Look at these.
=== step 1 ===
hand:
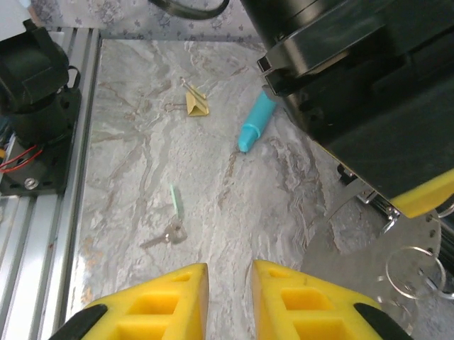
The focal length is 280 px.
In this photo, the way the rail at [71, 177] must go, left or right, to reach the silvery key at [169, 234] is right.
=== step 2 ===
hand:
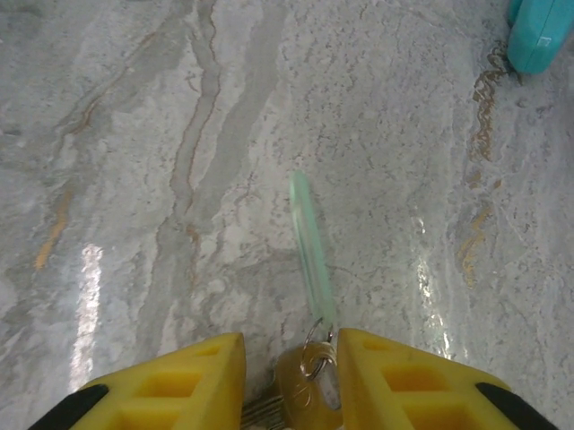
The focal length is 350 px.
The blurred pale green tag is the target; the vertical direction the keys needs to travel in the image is up.
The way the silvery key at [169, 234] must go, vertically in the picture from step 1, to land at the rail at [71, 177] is up.
